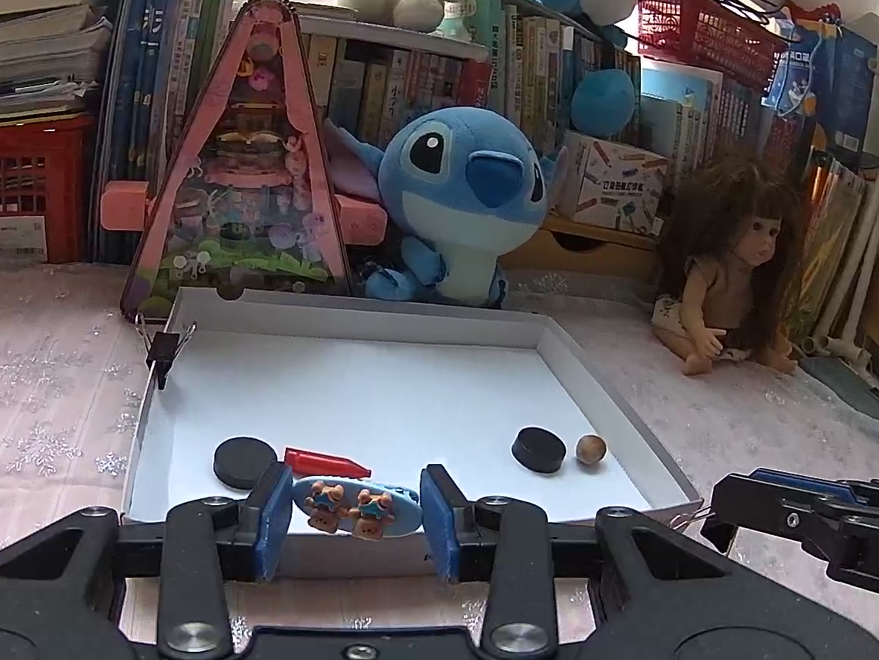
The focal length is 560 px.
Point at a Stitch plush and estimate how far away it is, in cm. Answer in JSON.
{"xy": [461, 194], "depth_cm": 40.9}
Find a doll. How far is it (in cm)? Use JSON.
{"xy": [729, 261], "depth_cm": 50.6}
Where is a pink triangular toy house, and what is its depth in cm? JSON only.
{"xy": [245, 171], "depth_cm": 38.7}
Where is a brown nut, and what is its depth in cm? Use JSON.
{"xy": [589, 451], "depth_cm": 32.9}
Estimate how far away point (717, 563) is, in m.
0.07
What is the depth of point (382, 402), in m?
0.36
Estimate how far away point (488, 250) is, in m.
0.44
